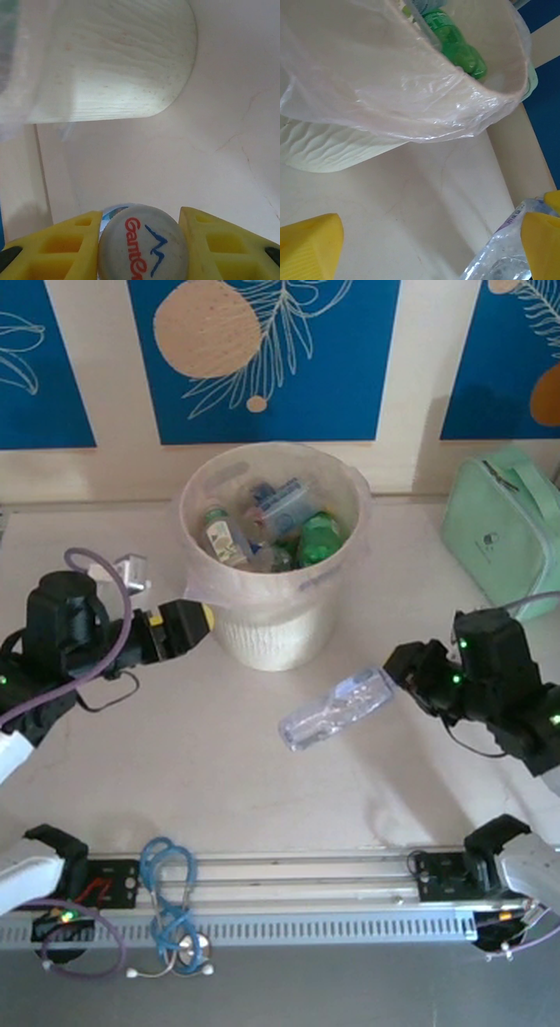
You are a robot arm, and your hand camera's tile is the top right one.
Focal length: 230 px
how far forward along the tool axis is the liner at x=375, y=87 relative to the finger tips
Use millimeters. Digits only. 73
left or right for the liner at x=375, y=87 left
